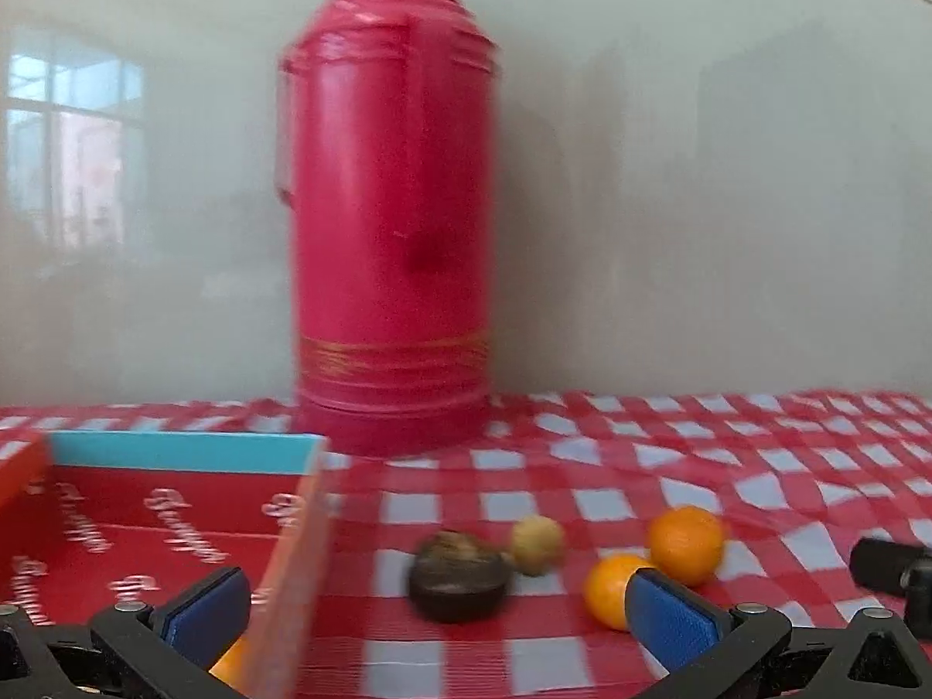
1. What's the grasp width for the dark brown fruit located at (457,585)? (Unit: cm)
about 4.3 centimeters
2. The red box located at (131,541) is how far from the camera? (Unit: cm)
about 27.4 centimeters
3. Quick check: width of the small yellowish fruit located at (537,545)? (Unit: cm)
about 2.7 centimeters
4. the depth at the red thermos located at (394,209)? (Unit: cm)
about 32.3 centimeters
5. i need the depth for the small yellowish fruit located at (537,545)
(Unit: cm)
about 25.8 centimeters
